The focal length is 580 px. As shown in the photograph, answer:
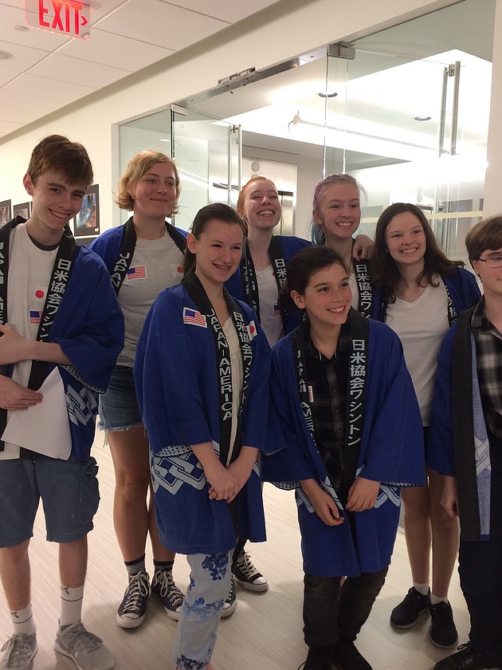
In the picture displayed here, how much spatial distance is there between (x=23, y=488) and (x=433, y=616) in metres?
1.50

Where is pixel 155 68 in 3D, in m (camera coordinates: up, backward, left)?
(2.27, -4.99, 0.81)

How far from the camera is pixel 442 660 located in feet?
6.25

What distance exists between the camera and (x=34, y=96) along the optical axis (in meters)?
5.86

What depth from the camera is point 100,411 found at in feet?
7.23

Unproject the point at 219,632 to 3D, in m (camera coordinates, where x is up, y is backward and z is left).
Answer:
(-1.09, -2.13, 0.11)

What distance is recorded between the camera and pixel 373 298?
6.84ft

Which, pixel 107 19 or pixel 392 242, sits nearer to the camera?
pixel 392 242

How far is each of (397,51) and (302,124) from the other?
416cm

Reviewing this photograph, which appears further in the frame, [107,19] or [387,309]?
[107,19]

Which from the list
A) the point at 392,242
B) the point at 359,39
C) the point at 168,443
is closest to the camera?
the point at 168,443

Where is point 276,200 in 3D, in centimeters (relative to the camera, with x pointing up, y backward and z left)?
(51, -221, -10)

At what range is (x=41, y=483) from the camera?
1.83m

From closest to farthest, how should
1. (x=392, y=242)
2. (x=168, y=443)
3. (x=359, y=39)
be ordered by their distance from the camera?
(x=168, y=443)
(x=392, y=242)
(x=359, y=39)

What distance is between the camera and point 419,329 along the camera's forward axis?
6.67ft

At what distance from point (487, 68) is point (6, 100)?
5025 mm

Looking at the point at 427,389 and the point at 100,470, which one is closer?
the point at 427,389

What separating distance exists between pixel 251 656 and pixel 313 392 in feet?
3.15

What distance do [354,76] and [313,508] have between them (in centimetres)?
274

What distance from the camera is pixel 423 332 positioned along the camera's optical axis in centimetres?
203

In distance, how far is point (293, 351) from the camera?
71.9 inches

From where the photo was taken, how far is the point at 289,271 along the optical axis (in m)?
1.87

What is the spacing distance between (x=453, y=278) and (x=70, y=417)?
138 centimetres
